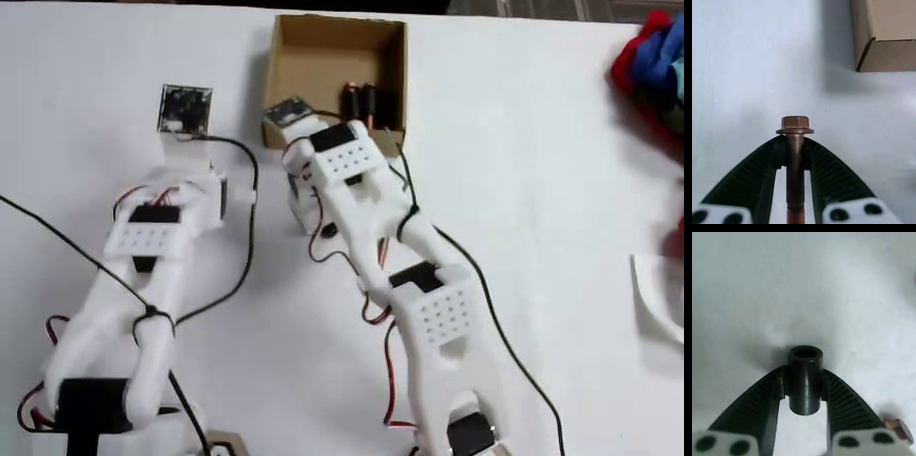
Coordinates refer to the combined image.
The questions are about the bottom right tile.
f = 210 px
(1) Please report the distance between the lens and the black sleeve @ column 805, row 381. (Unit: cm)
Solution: I'd say 12.5 centimetres.
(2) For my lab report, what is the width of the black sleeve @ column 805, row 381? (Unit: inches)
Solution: My estimate is 0.9 inches.
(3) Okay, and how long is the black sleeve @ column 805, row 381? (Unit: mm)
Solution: around 46 millimetres
